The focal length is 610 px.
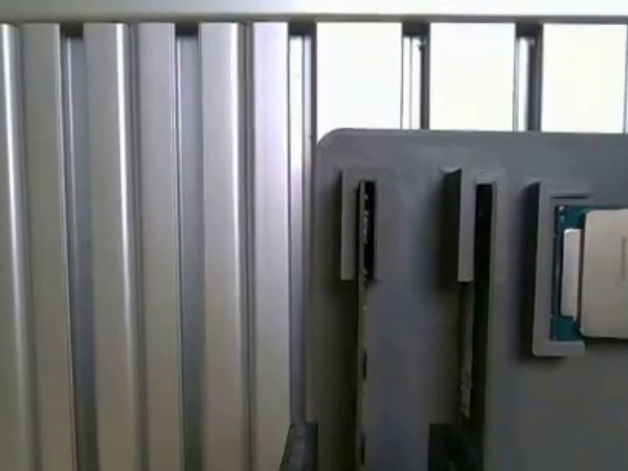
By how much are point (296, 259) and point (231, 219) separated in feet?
0.09

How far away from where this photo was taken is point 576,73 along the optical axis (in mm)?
216

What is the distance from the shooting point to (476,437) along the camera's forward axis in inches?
7.56

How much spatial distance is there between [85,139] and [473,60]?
0.461 ft

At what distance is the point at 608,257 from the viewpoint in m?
0.19

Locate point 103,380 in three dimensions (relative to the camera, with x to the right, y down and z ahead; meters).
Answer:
(-0.077, 0.053, 0.219)

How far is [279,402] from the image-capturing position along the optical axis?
0.718 ft

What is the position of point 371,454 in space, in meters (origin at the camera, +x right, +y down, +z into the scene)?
(0.021, 0.078, 0.210)

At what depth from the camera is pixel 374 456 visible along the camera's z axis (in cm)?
21.0

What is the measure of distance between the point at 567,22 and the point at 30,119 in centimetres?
19.3

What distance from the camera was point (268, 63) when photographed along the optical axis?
218 mm

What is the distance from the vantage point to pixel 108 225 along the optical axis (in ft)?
0.72

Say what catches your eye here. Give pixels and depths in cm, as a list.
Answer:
- grey holder (608, 428): 20.9 cm
- ram (365, 368): 19.9 cm

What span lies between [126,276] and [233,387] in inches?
2.19

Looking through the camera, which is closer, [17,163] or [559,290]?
[559,290]

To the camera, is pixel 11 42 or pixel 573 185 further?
pixel 11 42

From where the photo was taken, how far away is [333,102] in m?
0.22
